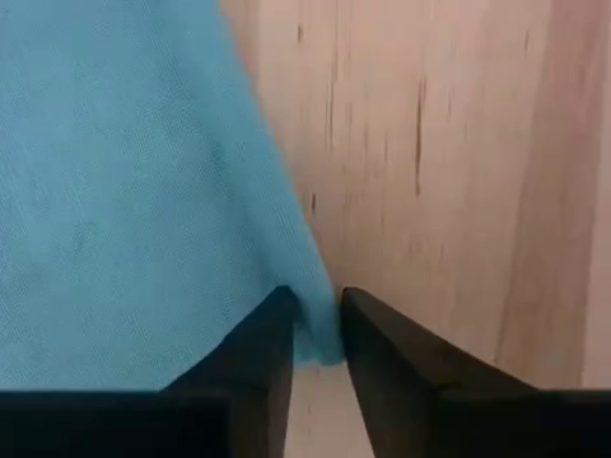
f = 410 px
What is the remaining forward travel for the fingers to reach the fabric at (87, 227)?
0.009 m.

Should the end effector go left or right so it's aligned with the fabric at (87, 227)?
Left, as far as I can tell.

